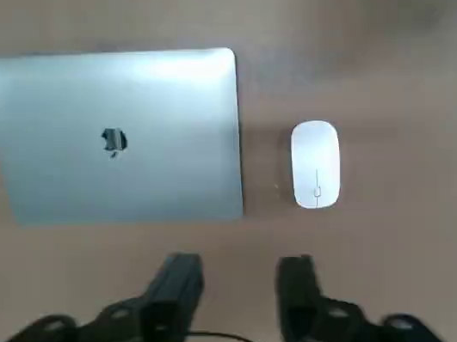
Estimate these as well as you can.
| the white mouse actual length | 11.0cm. |
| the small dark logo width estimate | 2.8cm. |
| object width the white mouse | 5.8cm. |
